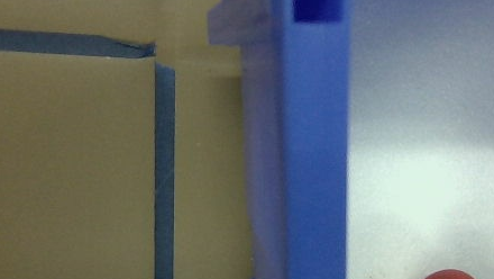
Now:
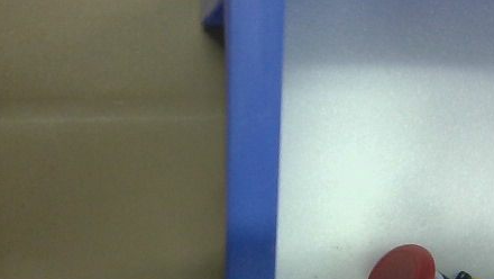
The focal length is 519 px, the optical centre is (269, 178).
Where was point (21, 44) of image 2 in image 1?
out of view
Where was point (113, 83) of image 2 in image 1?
out of view
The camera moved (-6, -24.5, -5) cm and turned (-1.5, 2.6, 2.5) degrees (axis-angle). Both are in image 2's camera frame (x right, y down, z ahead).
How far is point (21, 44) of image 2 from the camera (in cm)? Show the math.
Match in image 1: out of view, so can't triangulate
Depth by eye ~ 19.5 cm
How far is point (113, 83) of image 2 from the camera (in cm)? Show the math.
Match in image 1: out of view, so can't triangulate
Depth by eye ~ 20.6 cm
